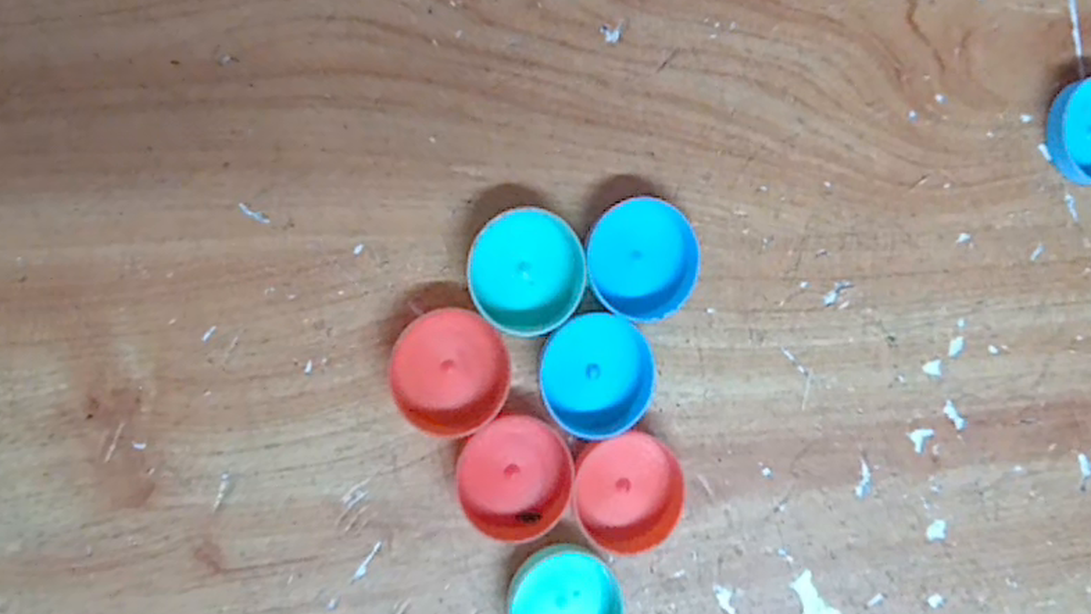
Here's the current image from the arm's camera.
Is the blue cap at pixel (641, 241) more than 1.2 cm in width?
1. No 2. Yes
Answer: 2
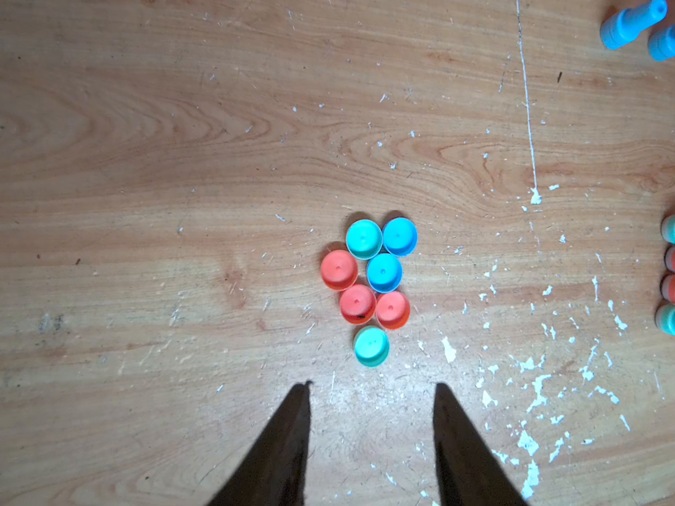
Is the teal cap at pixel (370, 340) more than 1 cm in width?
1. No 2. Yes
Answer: 2
